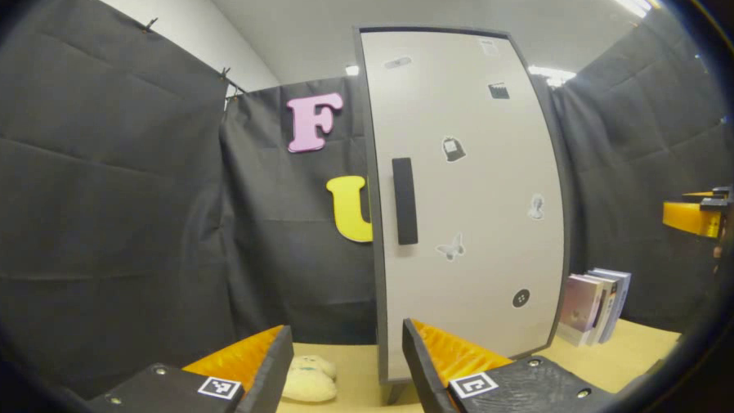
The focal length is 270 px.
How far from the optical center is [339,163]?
4.079 ft

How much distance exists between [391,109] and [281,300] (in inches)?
38.38

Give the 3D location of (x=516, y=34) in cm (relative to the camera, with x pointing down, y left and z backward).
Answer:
(-199.9, -168.0, -186.9)

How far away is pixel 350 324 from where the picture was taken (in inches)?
40.27

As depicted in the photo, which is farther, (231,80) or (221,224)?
(231,80)

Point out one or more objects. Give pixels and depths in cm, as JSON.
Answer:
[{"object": "tall white cabinet", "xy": [472, 201], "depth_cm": 48.3}, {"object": "dark upright handle", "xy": [404, 200], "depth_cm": 49.1}]

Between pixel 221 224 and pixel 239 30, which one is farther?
pixel 239 30

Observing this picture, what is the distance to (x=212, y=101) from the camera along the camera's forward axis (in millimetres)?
1160

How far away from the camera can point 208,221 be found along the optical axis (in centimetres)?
101.8

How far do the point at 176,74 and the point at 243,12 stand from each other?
1.697 m

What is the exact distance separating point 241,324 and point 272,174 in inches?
33.33

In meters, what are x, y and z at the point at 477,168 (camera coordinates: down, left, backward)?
(-0.081, -0.224, -0.489)

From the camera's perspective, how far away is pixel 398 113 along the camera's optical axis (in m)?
0.512

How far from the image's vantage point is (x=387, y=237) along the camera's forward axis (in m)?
0.496

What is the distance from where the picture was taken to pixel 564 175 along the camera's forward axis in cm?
44.0

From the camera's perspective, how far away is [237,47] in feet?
6.467

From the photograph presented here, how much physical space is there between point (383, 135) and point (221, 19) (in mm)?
2606

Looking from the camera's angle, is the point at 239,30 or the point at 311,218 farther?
the point at 239,30
